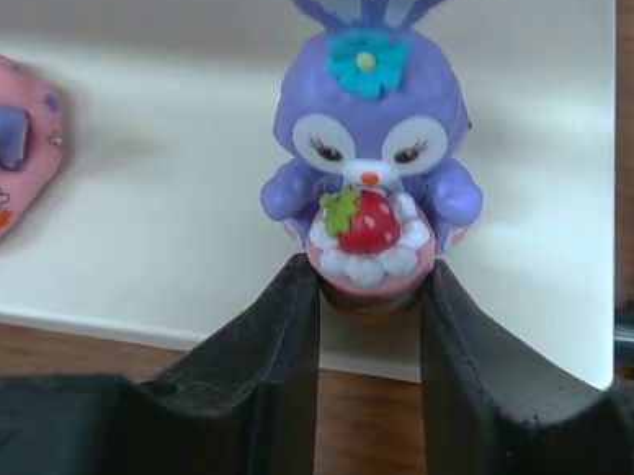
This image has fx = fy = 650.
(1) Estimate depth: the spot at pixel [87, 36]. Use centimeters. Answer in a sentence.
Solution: In camera coordinates, the spot at pixel [87, 36] has a depth of 19 centimeters.
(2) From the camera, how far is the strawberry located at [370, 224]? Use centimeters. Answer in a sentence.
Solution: The strawberry located at [370, 224] has a depth from the camera of 12 centimeters.
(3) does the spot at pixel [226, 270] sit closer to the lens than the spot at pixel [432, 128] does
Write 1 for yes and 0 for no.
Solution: 0
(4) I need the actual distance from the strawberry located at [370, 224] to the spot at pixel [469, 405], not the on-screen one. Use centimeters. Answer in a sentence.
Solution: The estimated distance from the spot at pixel [469, 405] to the strawberry located at [370, 224] is 6 centimeters.
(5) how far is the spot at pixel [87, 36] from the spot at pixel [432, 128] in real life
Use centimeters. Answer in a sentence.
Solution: A straight line from the spot at pixel [432, 128] to the spot at pixel [87, 36] would be 12 centimeters long.
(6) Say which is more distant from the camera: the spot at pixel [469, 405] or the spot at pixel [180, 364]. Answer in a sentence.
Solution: Out of the spot at pixel [469, 405] and the spot at pixel [180, 364], the one further from the camera is the spot at pixel [180, 364].
